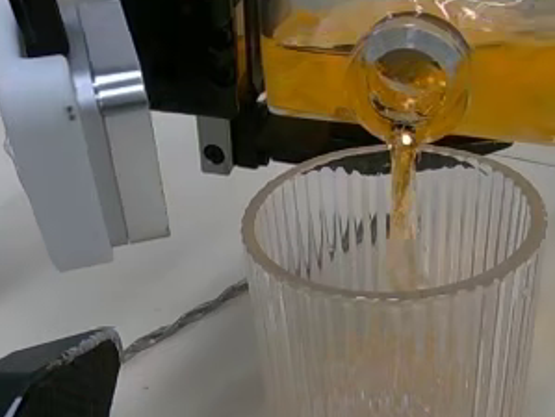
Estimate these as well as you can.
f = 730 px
How far are point column 43, row 41 and point column 327, row 336 from each other?
(A) 165 mm
(B) 77 mm
B
Estimate the distance between the camera and point column 43, row 41.
(A) 133 mm
(B) 232 mm
A
Distance of point column 327, row 336 from the lens?
(A) 77 mm
(B) 147 mm
(C) 21 mm
(D) 41 mm
B
Compare point column 303, row 332 with point column 227, row 288: which one is closer to the camera?
(A) point column 227, row 288
(B) point column 303, row 332
B
Straight-line distance, point column 513, row 317 to point column 283, row 82?
(A) 82 mm
(B) 171 mm
A
Which would the camera see as farther away: point column 221, row 393 or point column 513, row 317?
(A) point column 221, row 393
(B) point column 513, row 317
A
Need depth of point column 283, row 82 from the camera.
(A) 113 mm
(B) 191 mm
B
